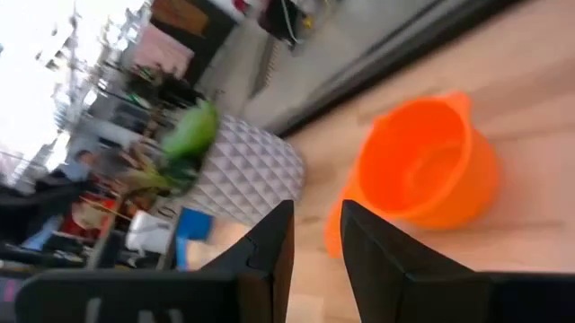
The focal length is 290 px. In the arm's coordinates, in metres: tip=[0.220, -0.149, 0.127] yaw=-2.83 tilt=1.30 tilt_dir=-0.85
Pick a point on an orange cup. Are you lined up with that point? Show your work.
Orange cup: at (427, 175)
Going straight down, the gripper lands at: (510, 286)
Error right in the picture ≈ -0.017 m
Error up in the picture ≈ 0.091 m
Picture right, in the arm's axes = (cos(yaw), sin(yaw)) = (cos(-2.83), sin(-2.83)) = (-0.952, -0.307)
Picture up, in the arm's axes = (-sin(yaw), cos(yaw)) = (0.307, -0.952)
Move = error right × picture right + error up × picture up = -0.017 × (-0.952, -0.307) + 0.091 × (0.307, -0.952) = (0.044, -0.081) m
Goal = tip + move = (0.220, -0.149) + (0.044, -0.081) = (0.264, -0.230) m
Distance to move = √(0.044² + (-0.081)²) = 0.092 m
Lined up (within 0.02 m)? 0.092 ≥ 0.02, so no
